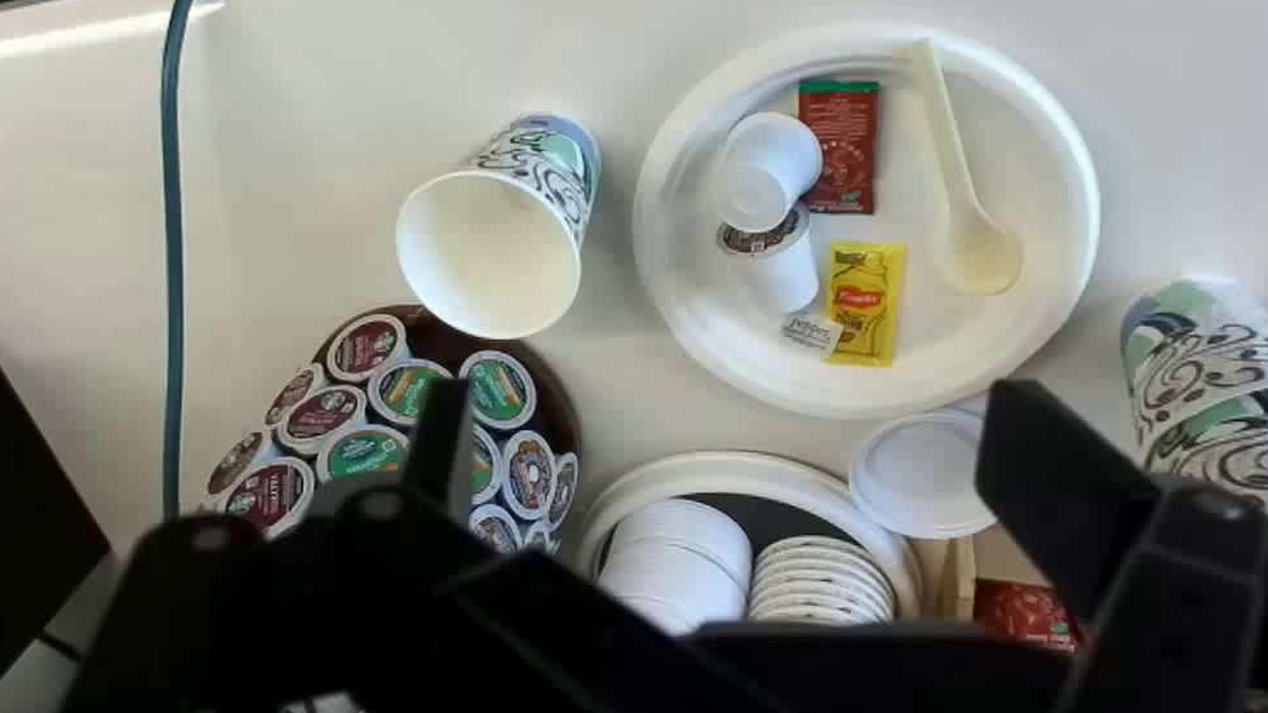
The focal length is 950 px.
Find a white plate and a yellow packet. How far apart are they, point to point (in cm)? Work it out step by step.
White plate: at (969, 336), depth ≈ 51.2 cm
Yellow packet: at (865, 265), depth ≈ 50.9 cm
Difference across the image ≈ 6.9 cm
Depth difference = 51.2 − 50.9 = 0.3 cm
Straight-line distance = √(difference across the image² + depth difference²) = √(6.9² + 0.3²) = 6.9 cm
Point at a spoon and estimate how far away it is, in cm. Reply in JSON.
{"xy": [974, 246], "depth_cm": 48.5}
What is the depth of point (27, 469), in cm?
77.8
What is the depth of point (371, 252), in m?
0.595
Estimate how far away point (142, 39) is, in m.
0.554
